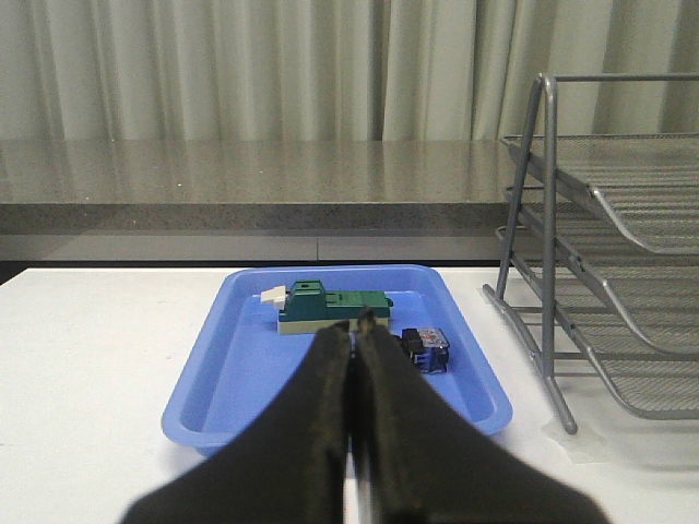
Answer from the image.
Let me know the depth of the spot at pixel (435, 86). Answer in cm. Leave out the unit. 122
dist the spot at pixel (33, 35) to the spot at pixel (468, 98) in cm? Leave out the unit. 100
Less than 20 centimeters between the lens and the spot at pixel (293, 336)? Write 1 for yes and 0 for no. 0
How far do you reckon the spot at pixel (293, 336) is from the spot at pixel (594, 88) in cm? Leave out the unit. 99
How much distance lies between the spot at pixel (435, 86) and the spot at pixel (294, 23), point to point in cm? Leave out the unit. 34
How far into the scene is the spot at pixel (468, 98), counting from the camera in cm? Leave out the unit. 123
